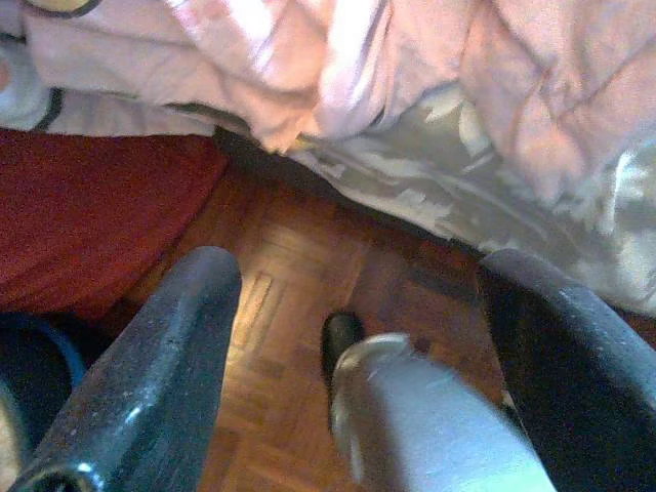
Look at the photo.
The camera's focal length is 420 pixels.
(1) How far away does the spot at (535,193) sit from the point where this was shot?
(A) 27.1 centimetres (B) 13.3 centimetres
Solution: A
(2) How far away does the wood floor seen at (298,297) sit from the point where this was shot?
(A) 67.3 centimetres (B) 40.5 centimetres
Solution: A
(3) How far away does the spot at (636,282) sit from the point where this was shot?
(A) 21.3 centimetres (B) 36.1 centimetres
Solution: B
(4) How far away does the spot at (607,125) sit from the point where this was shot?
(A) 20.4 centimetres (B) 76.2 centimetres (C) 39.5 centimetres
Solution: A
